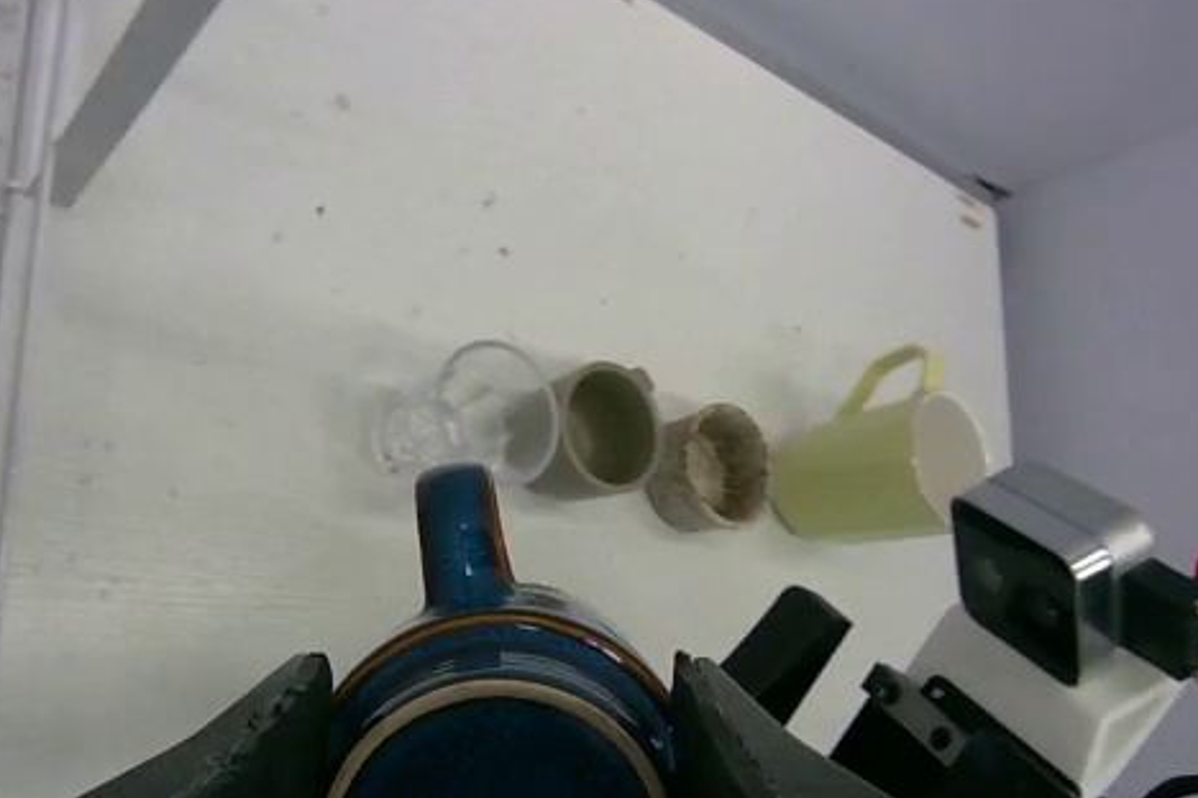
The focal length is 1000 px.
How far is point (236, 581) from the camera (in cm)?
42.2
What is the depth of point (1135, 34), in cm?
70.7
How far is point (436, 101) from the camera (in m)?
0.520
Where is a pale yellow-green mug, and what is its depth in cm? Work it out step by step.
Location: (879, 471)
Endpoints: (809, 535), (958, 403)
Span in pixels = √((958 - 809)² + (535 - 403)²) = 199 px
Real span ≈ 11.9 cm
Depth = focal length × real span / span in pixels = 1000 × 11.9 / 199 = 59.8 cm
